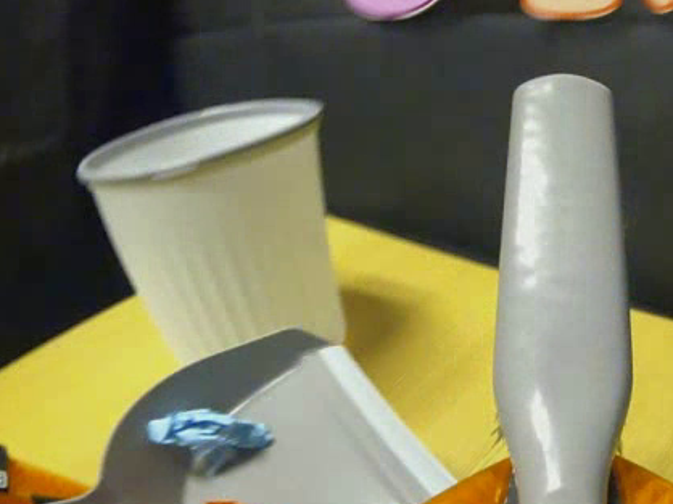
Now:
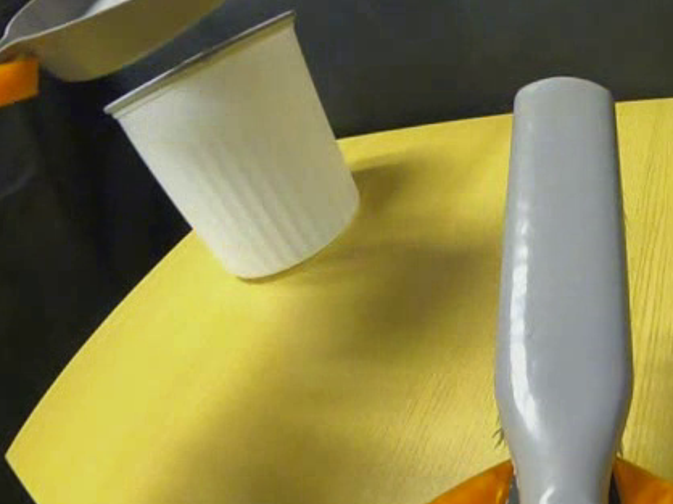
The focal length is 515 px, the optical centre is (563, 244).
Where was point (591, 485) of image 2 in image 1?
on the gripper
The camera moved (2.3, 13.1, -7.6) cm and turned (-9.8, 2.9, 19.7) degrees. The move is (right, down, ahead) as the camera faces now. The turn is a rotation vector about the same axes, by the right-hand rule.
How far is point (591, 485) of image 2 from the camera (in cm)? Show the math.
Match in image 1: it moves with the camera, so can't triangulate
Estimated depth ≈ 9.7 cm
